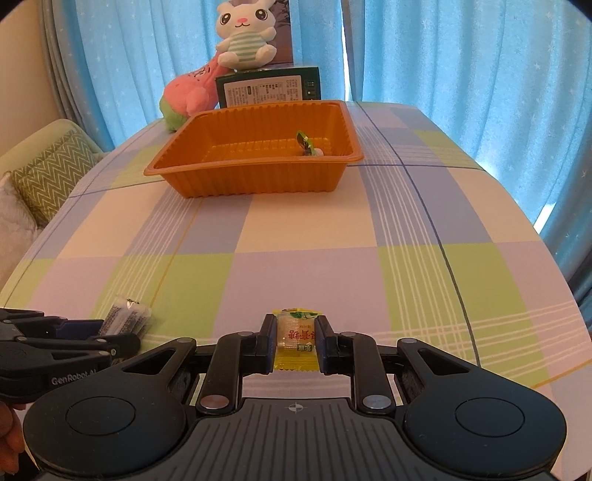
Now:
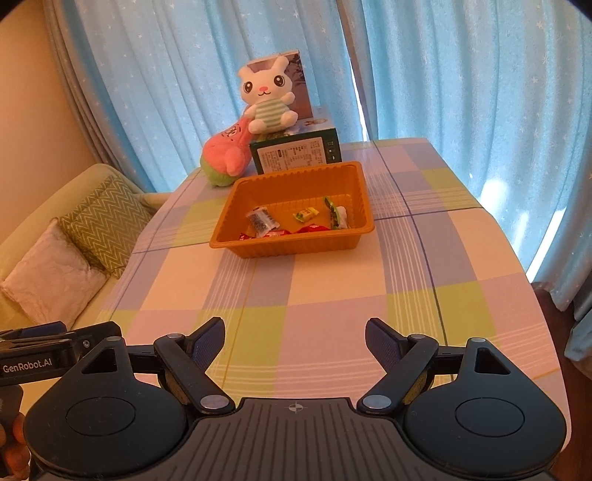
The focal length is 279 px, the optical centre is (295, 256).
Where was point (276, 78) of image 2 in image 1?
[259, 11]
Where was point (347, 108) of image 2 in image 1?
[331, 65]
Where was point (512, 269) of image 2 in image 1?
[529, 236]
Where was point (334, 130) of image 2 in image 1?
[316, 70]
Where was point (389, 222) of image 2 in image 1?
[376, 169]
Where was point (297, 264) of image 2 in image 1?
[254, 205]
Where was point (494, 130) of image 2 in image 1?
[490, 110]
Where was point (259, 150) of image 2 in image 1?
[226, 85]
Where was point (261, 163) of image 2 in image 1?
[226, 101]
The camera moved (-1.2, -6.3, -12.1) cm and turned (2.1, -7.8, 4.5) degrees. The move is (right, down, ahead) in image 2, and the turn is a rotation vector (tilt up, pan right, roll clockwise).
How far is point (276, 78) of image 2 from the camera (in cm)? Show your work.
In image 1: (259, 11)
Lens distortion: too large to triangulate
Depth by eye ~ 53.2 cm
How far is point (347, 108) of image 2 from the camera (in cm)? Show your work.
In image 1: (331, 65)
Lens distortion: too large to triangulate
Depth by eye ~ 75.2 cm
